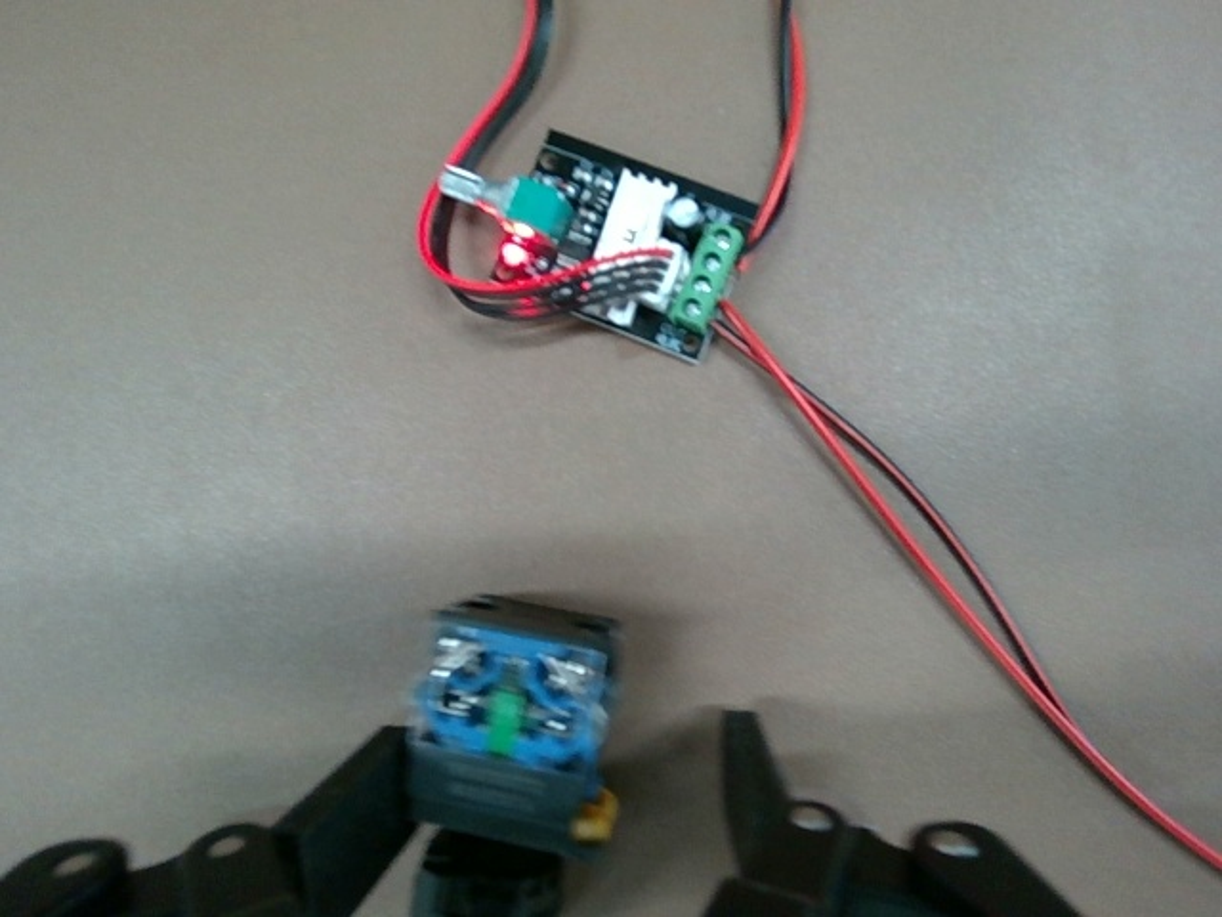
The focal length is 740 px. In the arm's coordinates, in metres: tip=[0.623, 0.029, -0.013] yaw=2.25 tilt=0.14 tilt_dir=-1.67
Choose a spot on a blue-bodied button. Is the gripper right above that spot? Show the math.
Blue-bodied button: at (506, 719)
Where the gripper would land: (570, 746)
Offset right in the picture ≈ -0.005 m
Offset up in the picture ≈ 0.018 m
Picture right, in the arm's axes = (cos(yaw), sin(yaw)) = (cos(2.25), sin(2.25)) = (-0.628, 0.778)
Picture up, in the arm's axes = (-sin(yaw), cos(yaw)) = (-0.778, -0.628)
Move = offset right × picture right + offset up × picture up = -0.005 × (-0.628, 0.778) + 0.018 × (-0.778, -0.628) = (-0.011, -0.015) m
Goal = tip + move = (0.623, 0.029) + (-0.011, -0.015) = (0.612, 0.014) m
Length of the move = √((-0.011)² + (-0.015)²) = 0.019 m
Lined up (within 0.02 m)? 0.019 < 0.02, so yes
